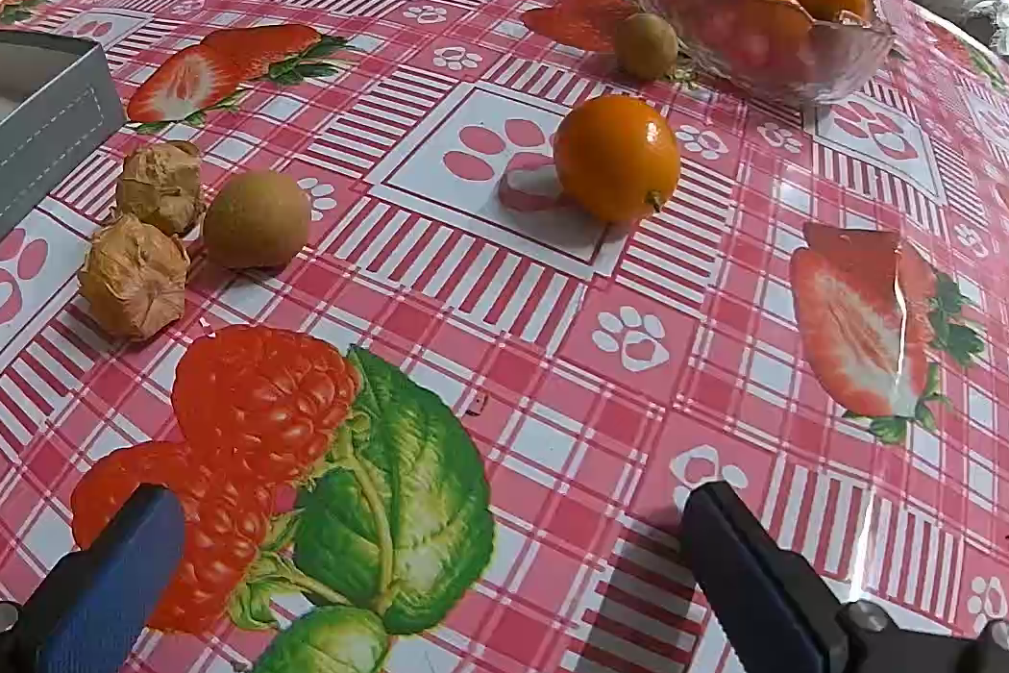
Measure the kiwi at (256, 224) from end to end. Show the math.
Physical size ≈ 2.5 cm
Edges: (256, 170), (256, 269)
Apparent size = 269 − 170 = 99 px
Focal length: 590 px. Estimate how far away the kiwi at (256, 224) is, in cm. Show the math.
Distance = focal length × physical size / apparent size = 590 × 2.5 / 99 = 14.9 cm
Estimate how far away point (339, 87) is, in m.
0.200
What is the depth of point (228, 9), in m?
0.249
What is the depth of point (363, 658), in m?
0.096
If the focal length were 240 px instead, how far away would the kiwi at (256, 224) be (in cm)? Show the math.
Distance = focal length × physical size / apparent size = 240 × 2.5 / 99 = 6.1 cm
